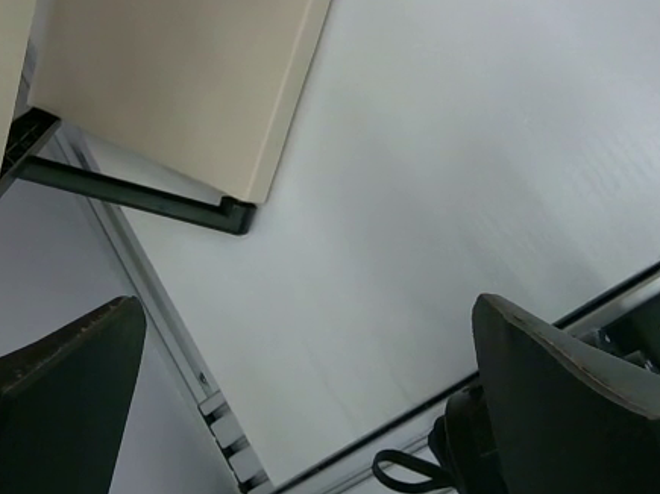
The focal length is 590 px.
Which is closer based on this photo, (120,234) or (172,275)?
(172,275)

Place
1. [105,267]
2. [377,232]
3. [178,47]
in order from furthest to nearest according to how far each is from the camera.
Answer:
[105,267]
[178,47]
[377,232]

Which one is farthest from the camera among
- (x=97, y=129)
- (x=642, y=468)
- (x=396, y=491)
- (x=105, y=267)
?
(x=105, y=267)

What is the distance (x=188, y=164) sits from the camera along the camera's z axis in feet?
1.363

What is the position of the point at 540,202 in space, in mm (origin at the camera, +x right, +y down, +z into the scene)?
(119, -25, 340)

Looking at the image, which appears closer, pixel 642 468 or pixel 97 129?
pixel 642 468

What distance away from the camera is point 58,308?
0.484 meters

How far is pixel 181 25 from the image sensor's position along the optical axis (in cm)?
41.6

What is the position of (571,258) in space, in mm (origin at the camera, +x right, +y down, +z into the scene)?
(134, 6, 335)

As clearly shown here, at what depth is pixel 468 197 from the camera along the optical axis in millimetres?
358

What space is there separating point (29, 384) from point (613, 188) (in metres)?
0.311

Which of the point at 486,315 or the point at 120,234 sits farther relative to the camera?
the point at 120,234

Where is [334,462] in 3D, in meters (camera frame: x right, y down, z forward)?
(0.003, 0.148, 0.408)

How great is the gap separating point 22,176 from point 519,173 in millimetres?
300

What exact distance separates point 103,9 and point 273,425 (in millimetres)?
342

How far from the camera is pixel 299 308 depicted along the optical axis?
1.356ft

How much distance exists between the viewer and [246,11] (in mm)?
392

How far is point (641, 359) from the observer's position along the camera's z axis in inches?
12.07

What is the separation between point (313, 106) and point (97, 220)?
25.7cm

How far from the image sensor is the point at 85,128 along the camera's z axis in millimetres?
459

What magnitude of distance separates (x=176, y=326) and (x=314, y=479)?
16.7 centimetres

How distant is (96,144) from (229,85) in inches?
6.31

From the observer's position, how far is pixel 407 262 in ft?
1.236
